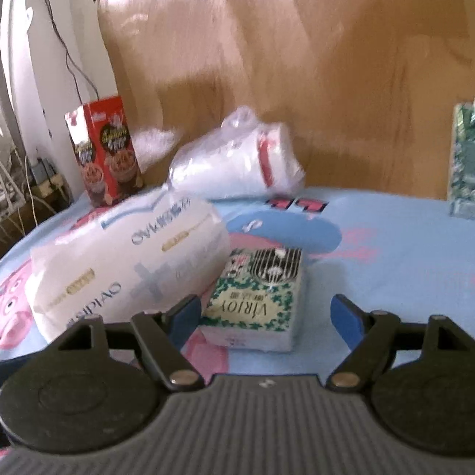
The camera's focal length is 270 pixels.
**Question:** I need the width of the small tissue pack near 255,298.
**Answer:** I'd estimate 5.6 centimetres.

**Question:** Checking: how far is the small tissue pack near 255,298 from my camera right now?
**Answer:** 15.6 centimetres or so.

